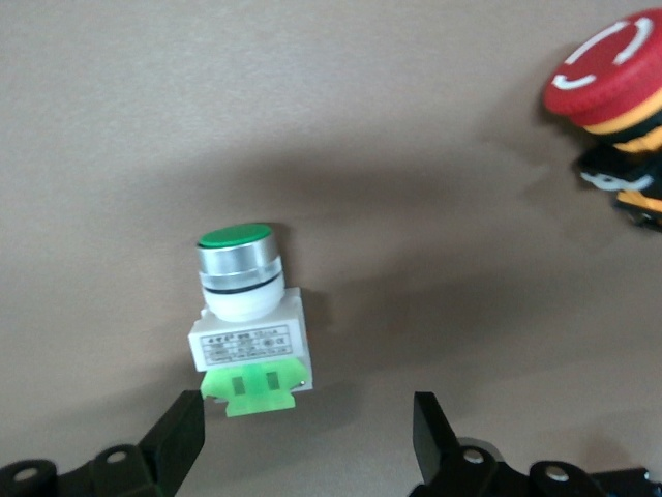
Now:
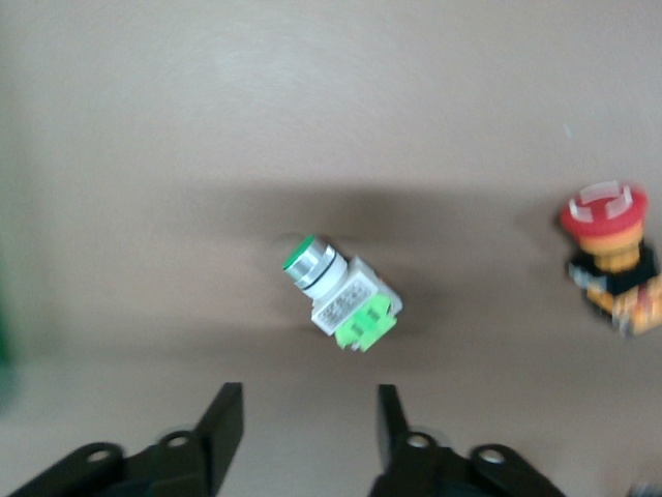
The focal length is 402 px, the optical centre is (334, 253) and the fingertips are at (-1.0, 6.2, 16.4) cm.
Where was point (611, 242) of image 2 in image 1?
[639, 106]
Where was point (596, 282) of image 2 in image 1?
[630, 177]
